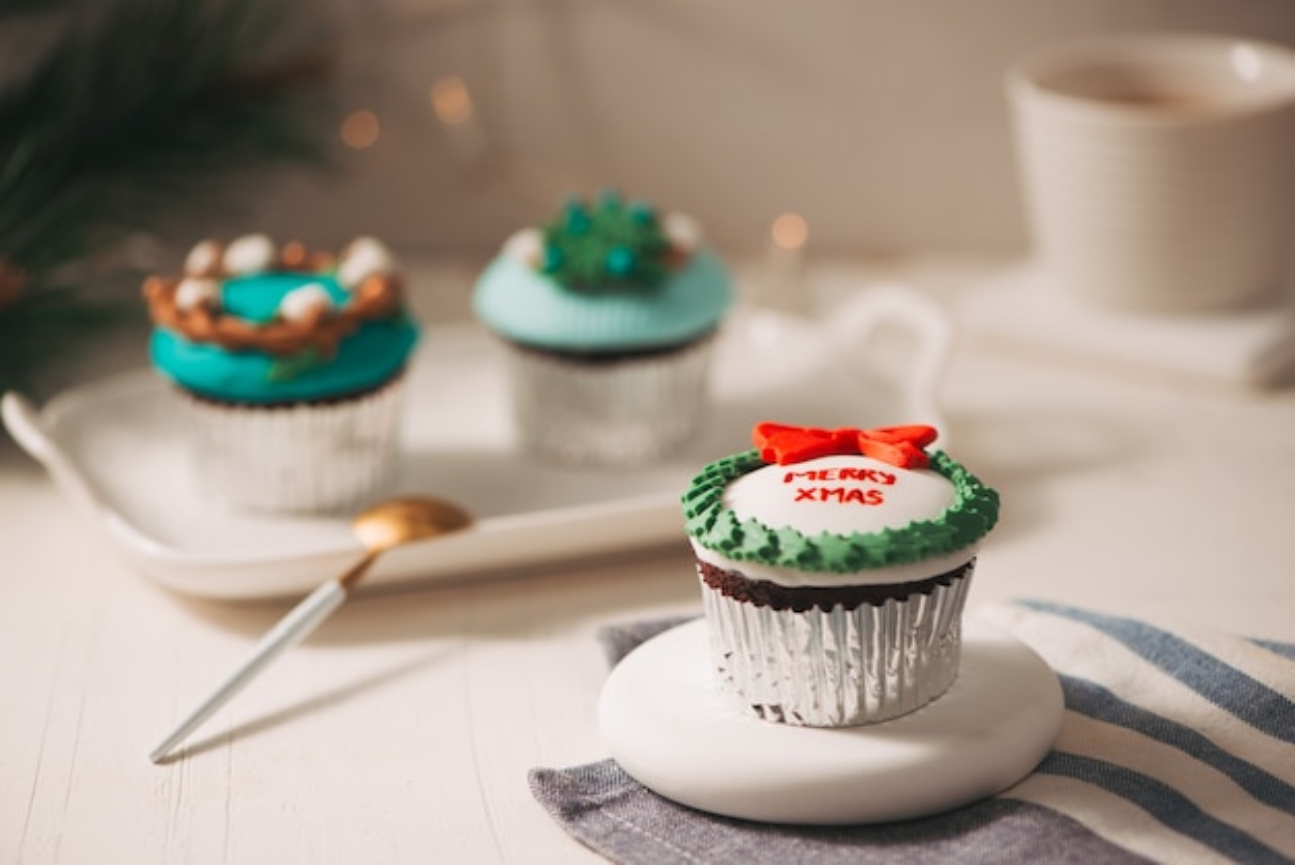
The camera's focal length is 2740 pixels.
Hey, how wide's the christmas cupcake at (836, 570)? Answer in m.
0.07 metres.
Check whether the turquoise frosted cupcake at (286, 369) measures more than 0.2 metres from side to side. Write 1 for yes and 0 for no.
0
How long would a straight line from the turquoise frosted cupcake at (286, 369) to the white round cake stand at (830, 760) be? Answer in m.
0.23 metres.
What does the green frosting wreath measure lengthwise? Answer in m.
0.07 metres.
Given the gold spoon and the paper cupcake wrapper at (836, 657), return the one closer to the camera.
The paper cupcake wrapper.
